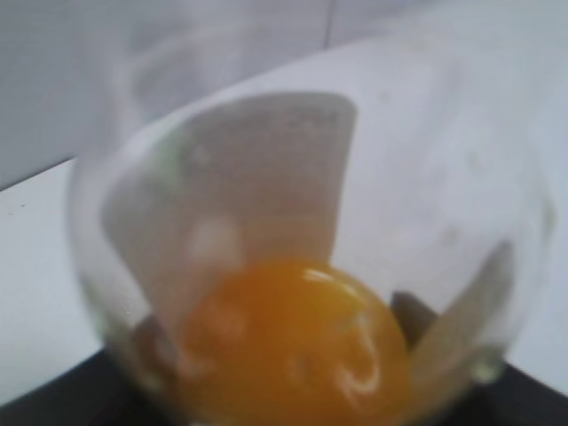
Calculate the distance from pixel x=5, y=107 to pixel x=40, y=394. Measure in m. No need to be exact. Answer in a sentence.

distance from pixel x=5, y=107 to pixel x=40, y=394 is roughly 0.23 m

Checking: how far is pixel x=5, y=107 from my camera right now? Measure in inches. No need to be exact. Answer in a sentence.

Along the camera's viewing axis, pixel x=5, y=107 is 10 in out.

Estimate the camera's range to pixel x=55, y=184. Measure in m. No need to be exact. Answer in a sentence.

Measured from the camera, pixel x=55, y=184 is 0.24 m away.

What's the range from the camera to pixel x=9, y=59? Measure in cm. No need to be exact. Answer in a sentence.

The distance between the lens and pixel x=9, y=59 is 23 cm.

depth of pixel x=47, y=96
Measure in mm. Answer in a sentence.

Along the camera's viewing axis, pixel x=47, y=96 is 255 mm out.

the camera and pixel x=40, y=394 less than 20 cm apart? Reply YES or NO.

YES

